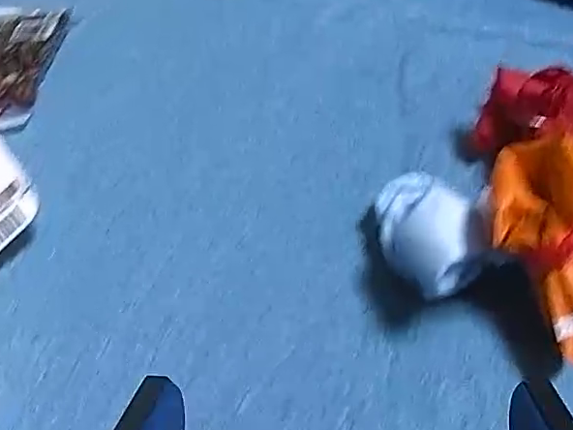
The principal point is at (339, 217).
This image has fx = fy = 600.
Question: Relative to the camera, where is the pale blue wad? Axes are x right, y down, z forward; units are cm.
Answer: [2.7, 0.0, 18.0]

